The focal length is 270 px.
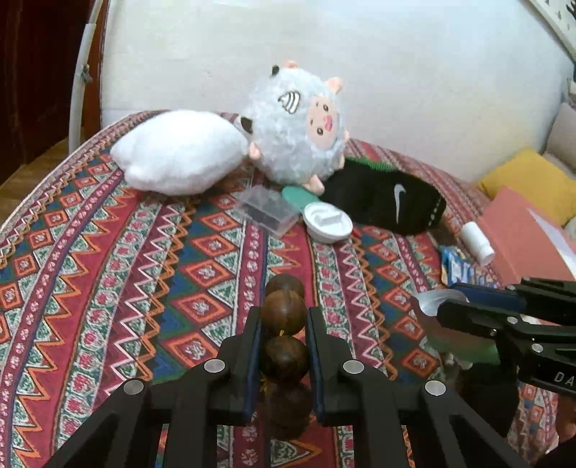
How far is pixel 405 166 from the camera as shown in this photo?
23.54 inches

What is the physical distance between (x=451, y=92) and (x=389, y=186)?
56.6 centimetres

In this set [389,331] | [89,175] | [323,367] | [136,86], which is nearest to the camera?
[323,367]

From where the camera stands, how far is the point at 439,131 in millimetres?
690

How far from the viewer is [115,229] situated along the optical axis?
24.3 centimetres

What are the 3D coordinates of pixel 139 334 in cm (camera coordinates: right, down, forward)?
(-11.5, 7.0, 17.7)

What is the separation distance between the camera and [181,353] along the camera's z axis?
0.583 feet

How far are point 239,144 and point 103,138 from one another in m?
0.310

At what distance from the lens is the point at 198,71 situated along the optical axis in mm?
560

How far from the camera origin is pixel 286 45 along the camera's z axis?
53.6cm

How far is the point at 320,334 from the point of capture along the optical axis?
8.7 cm

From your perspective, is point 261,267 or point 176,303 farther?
point 261,267

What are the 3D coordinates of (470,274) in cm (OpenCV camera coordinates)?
(27.0, 4.5, 33.1)

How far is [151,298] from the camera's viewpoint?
7.98 inches

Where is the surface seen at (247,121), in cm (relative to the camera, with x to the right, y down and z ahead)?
(-5.1, -15.3, 30.8)

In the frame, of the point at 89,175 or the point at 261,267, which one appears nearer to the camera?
the point at 261,267

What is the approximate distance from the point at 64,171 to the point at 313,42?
24.20 inches

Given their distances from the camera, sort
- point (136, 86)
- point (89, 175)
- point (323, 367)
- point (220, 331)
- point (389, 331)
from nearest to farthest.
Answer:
1. point (323, 367)
2. point (220, 331)
3. point (389, 331)
4. point (89, 175)
5. point (136, 86)

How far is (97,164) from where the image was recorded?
320mm

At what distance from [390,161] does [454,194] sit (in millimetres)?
187

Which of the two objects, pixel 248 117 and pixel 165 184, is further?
pixel 248 117

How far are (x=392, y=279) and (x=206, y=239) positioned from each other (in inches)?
8.31

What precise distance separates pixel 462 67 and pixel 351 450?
920 mm
